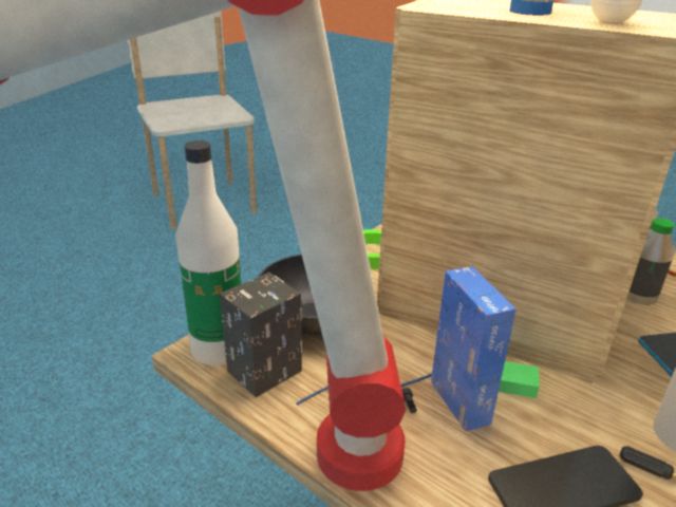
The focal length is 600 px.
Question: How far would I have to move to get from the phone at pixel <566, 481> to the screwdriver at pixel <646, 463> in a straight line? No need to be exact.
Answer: 0.10 meters.

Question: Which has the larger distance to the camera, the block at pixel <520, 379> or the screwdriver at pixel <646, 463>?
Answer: The block.

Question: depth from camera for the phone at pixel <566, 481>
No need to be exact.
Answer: 0.65 meters.

